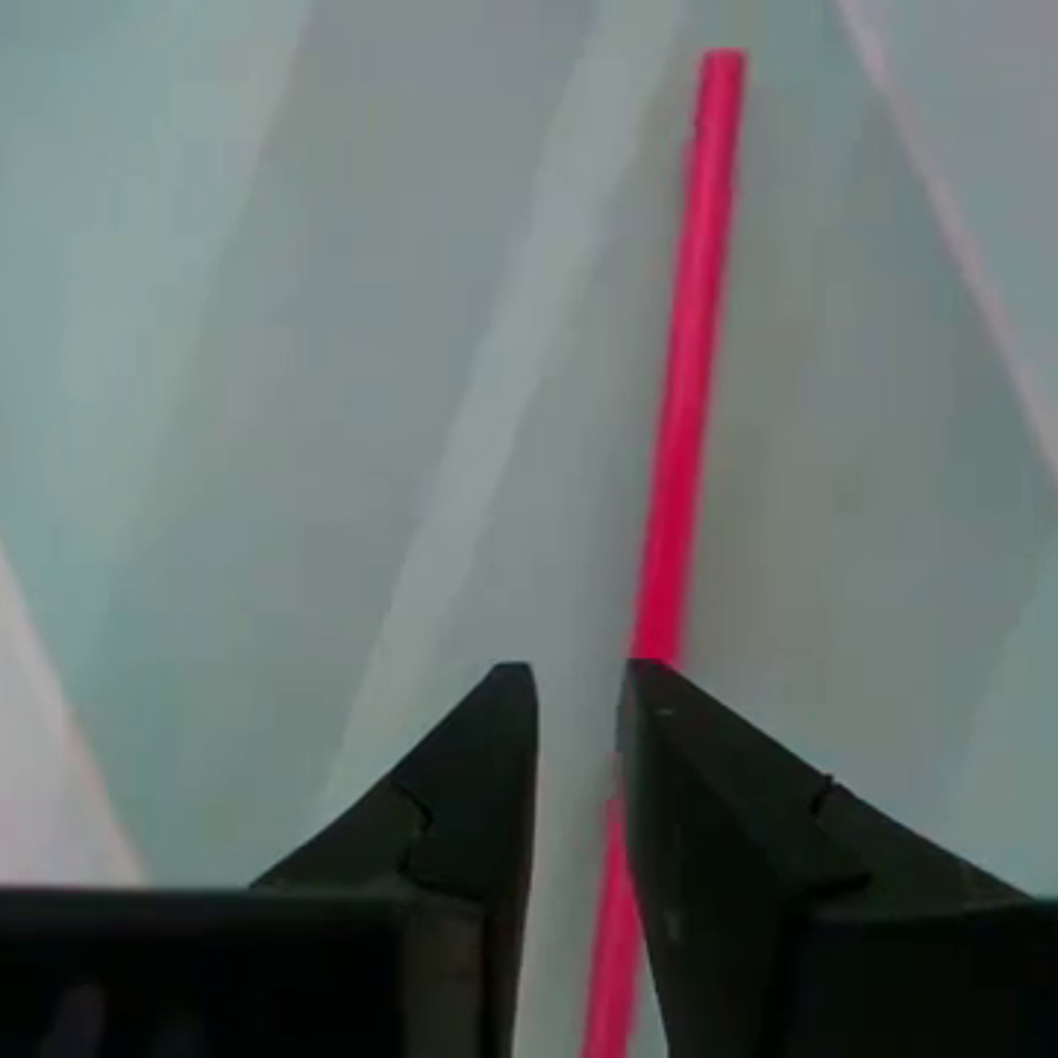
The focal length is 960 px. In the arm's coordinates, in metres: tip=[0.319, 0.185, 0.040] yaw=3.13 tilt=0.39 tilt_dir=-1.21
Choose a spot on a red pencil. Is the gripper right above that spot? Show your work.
Red pencil: pixel (724, 63)
Where the gripper would land: (600, 659)
Error right in the image ≈ 0.020 m
Error up in the image ≈ 0.094 m
Image right, in the arm's axes = (cos(yaw), sin(yaw)) = (cos(3.13), sin(3.13)) = (-1.000, 0.012)
Image up, in the arm's axes = (-sin(yaw), cos(yaw)) = (-0.012, -1.000)
Move = error right · image right + error up · image up = 0.020 · (-1.000, 0.012) + 0.094 · (-0.012, -1.000) = (-0.021, -0.094) m
New position = tip + move = (0.319, 0.185) + (-0.021, -0.094) = (0.298, 0.091) m
Length of the move = √((-0.021)² + (-0.094)²) = 0.096 m
Lined up (within 0.02 m)? 0.096 ≥ 0.02, so no
